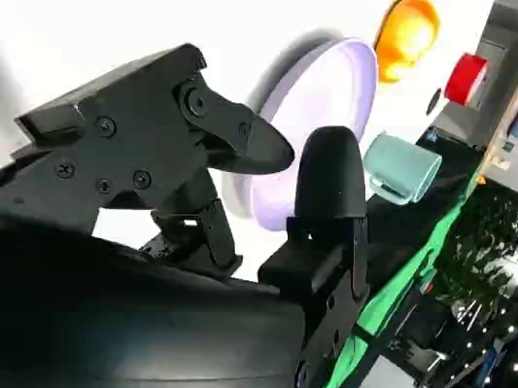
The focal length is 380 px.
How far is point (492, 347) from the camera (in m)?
4.064
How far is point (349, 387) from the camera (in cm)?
126.7
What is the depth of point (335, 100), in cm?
38.2
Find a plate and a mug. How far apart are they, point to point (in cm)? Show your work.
Plate: pixel (321, 101), depth ≈ 36.2 cm
Mug: pixel (400, 170), depth ≈ 54.4 cm
Gap across the image ≈ 12.5 cm
Depth gap = 54.4 - 36.2 = 18.2 cm
Straight-line distance = √(gap across the image² + depth gap²) = √(12.5² + 18.2²) = 22.1 cm
